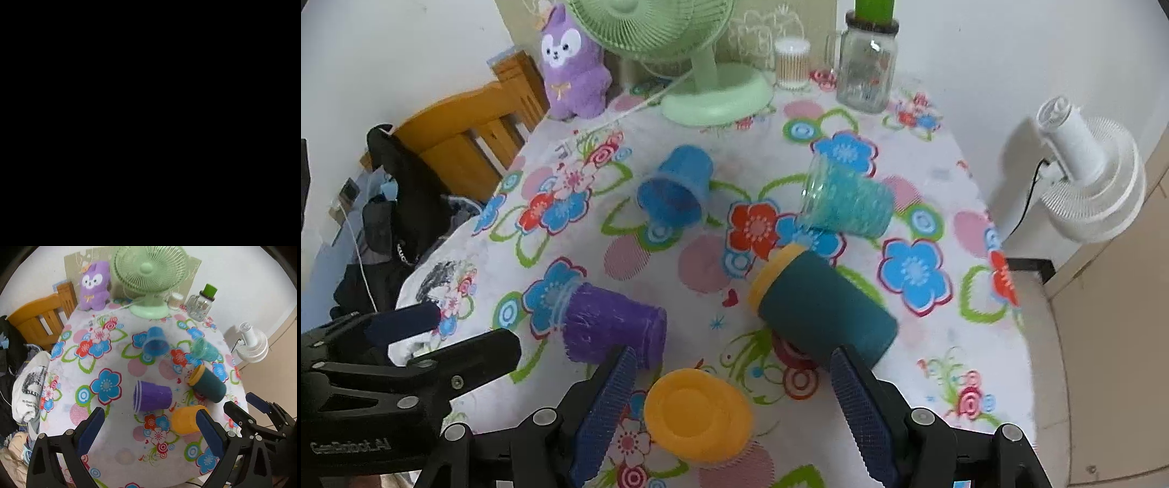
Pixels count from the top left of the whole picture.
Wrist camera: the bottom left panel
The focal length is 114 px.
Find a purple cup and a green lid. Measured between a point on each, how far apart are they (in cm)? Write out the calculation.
Purple cup: at (152, 395), depth ≈ 21.8 cm
Green lid: at (210, 291), depth ≈ 31.6 cm
Difference across the image ≈ 45.0 cm
Depth difference = 31.6 - 21.8 = 9.8 cm
Total distance = sqrt(difference across the image^2 + depth difference^2) = sqrt(45.0^2 + 9.8^2) = 46.1 cm
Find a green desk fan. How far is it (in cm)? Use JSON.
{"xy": [150, 281], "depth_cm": 23.4}
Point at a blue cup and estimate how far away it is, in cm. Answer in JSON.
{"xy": [155, 343], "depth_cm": 33.8}
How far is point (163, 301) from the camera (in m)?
0.45
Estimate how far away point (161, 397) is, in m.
0.23
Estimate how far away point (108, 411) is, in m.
0.25
